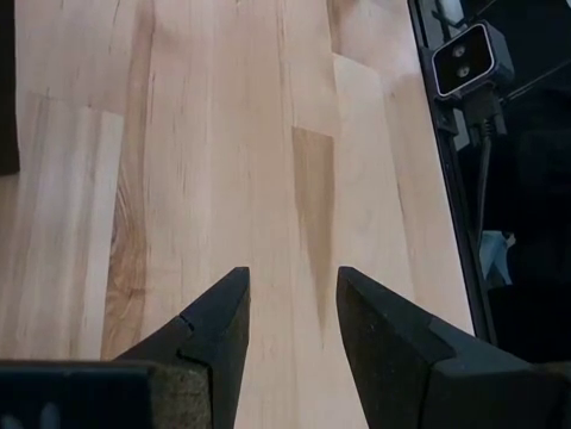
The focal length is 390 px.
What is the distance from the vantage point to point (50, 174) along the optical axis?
6.01 inches

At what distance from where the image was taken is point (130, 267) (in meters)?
0.158

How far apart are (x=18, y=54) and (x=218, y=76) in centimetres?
9.5

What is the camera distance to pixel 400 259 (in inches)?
9.62

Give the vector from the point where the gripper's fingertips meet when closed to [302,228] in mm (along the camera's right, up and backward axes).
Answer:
(5, 13, -102)

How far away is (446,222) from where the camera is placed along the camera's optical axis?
0.280 meters

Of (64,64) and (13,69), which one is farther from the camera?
(64,64)

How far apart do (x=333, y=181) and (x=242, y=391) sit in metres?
0.128

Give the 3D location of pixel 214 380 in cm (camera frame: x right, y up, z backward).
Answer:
(-1.1, -2.5, -5.8)

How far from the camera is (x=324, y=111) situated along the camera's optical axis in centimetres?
25.0

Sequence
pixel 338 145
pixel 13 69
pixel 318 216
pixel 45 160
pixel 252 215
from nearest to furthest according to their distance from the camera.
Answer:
pixel 13 69 < pixel 45 160 < pixel 252 215 < pixel 318 216 < pixel 338 145

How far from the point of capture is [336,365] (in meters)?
0.196

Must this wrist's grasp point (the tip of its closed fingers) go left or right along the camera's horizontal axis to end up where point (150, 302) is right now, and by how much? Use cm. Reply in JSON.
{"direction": "left", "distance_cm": 6.1}

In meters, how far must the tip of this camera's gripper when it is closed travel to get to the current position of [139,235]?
0.087

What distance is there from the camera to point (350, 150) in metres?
0.251

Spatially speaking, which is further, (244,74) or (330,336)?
(244,74)

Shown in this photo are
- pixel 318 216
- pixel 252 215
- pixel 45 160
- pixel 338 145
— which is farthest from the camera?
pixel 338 145

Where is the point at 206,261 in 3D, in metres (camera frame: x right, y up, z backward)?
(-0.037, -0.022, -0.177)

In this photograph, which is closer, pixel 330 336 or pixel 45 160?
pixel 45 160

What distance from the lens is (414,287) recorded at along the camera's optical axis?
9.55 inches

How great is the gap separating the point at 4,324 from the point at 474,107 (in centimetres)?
31.3

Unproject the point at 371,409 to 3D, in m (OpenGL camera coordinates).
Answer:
(0.018, -0.042, -0.083)

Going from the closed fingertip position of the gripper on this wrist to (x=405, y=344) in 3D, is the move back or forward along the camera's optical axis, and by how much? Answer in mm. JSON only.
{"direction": "back", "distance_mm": 42}

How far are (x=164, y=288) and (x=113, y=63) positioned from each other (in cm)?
11.2

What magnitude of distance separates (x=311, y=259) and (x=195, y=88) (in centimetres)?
11.0

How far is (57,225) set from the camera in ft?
0.487

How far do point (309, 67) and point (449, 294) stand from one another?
0.175m
